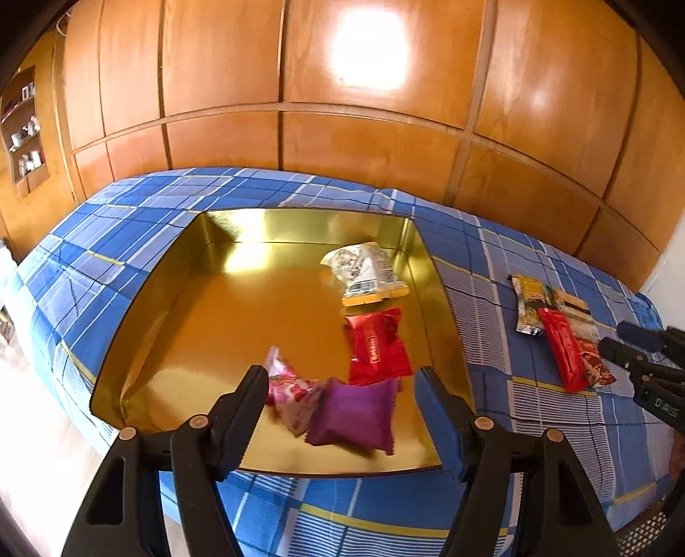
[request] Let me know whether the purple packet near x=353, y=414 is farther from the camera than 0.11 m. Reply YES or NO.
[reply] YES
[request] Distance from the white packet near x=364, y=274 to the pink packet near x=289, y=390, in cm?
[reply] 13.8 cm
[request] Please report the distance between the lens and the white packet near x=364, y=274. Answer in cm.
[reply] Its depth is about 25.9 cm.
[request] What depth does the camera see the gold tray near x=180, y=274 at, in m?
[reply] 0.261 m or so.
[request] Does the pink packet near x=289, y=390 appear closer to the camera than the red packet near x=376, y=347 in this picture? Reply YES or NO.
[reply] YES
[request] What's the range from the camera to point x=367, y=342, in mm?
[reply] I'd estimate 214 mm.
